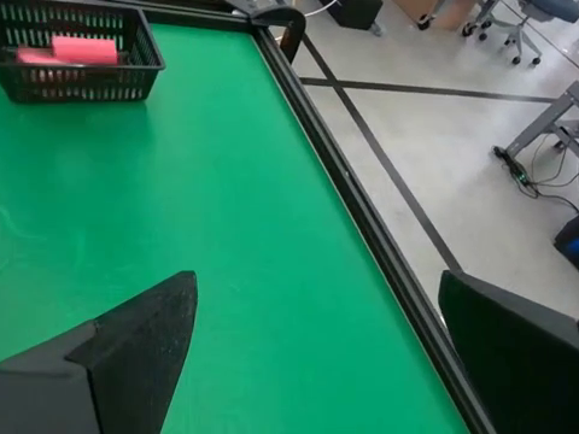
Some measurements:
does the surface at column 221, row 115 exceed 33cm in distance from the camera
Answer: yes
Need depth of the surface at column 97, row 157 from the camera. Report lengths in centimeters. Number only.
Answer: 36.2
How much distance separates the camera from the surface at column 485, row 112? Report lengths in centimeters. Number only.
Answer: 280.5
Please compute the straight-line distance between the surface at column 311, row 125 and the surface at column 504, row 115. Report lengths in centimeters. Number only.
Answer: 292.9
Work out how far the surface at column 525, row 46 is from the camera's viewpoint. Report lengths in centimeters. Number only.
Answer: 392.1
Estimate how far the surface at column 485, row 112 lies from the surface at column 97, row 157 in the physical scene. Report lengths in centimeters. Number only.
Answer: 298.4
